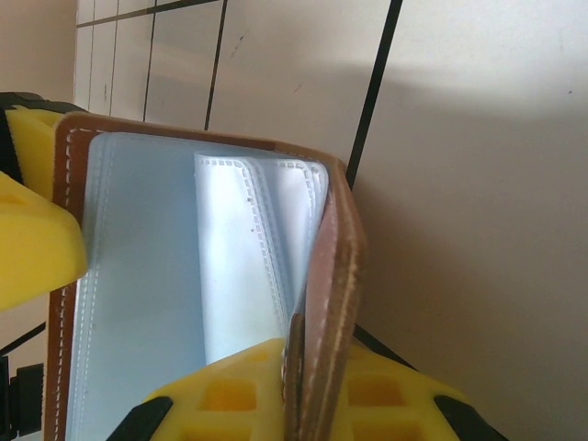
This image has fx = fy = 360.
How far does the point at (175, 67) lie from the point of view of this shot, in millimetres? 205
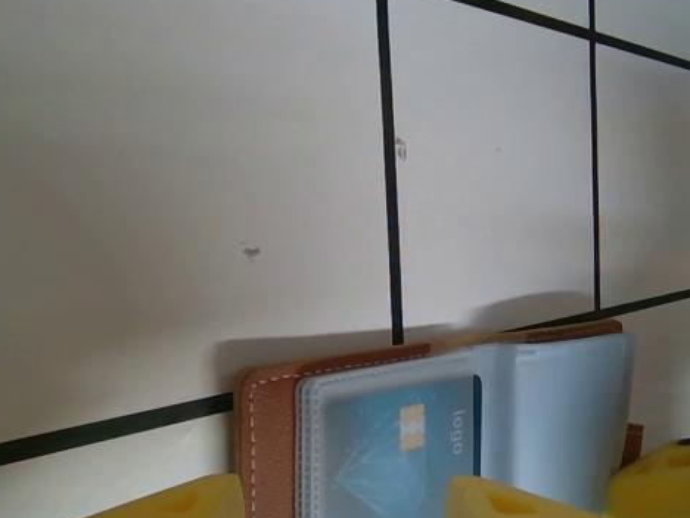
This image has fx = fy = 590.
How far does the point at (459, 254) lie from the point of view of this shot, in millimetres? 168
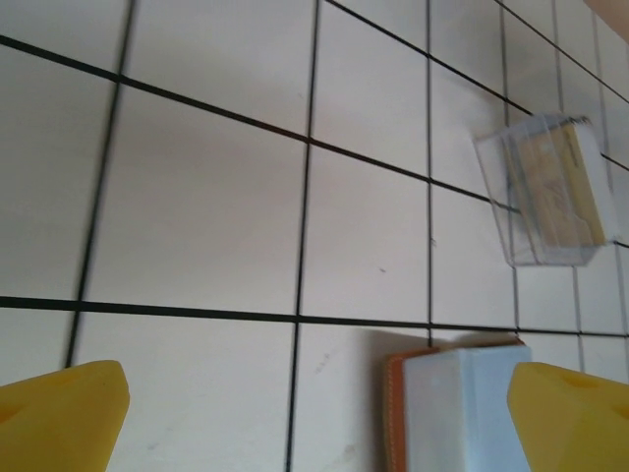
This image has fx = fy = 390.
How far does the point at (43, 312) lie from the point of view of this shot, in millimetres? 145
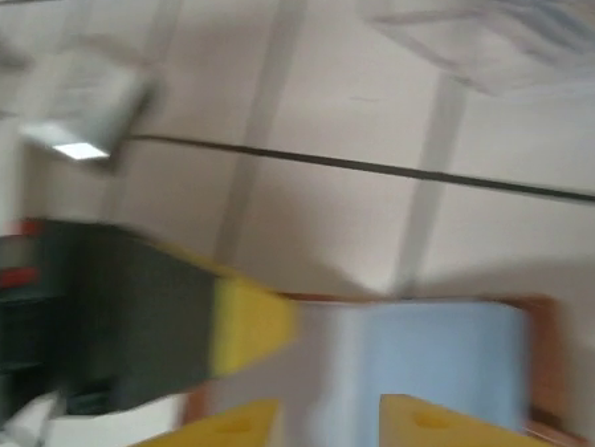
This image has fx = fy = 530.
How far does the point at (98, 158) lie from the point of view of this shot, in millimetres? 193
